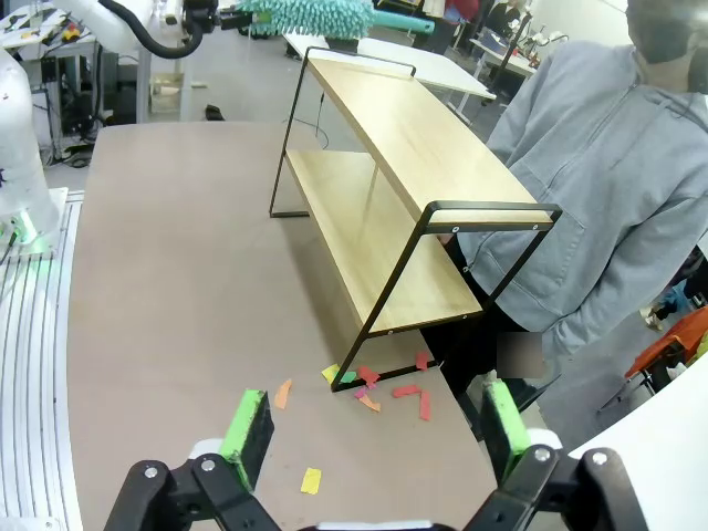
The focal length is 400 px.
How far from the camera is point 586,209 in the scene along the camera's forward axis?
514 millimetres

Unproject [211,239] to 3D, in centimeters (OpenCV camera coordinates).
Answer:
(-24.0, -6.9, 71.7)

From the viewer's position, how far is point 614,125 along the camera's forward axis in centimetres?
46.1

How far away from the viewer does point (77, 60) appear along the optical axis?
1603 mm

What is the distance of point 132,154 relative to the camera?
836mm

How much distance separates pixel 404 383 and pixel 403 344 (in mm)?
69

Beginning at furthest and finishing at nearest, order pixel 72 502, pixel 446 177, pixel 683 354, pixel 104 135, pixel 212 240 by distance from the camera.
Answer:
1. pixel 683 354
2. pixel 104 135
3. pixel 212 240
4. pixel 72 502
5. pixel 446 177

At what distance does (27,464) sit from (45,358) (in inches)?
7.93

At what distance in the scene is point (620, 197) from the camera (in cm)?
46.4

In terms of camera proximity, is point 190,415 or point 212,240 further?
point 212,240

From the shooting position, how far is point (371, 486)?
1.594 ft

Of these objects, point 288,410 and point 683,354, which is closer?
point 288,410

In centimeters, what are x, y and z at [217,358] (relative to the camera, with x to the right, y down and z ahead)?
(-18.4, 12.1, 56.9)

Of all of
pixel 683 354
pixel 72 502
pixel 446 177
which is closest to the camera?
pixel 446 177

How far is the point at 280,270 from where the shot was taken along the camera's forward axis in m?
0.698

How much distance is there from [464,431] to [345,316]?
0.264 m

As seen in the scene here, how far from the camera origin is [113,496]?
40.4cm

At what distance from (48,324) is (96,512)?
1.341 ft

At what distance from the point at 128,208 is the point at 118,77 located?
1.729 metres

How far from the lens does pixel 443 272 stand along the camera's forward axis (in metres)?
0.539

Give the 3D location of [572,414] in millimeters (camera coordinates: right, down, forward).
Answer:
(1015, 605, 1511)

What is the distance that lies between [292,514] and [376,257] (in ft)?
1.162

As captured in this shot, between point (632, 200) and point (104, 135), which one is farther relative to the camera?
point (104, 135)
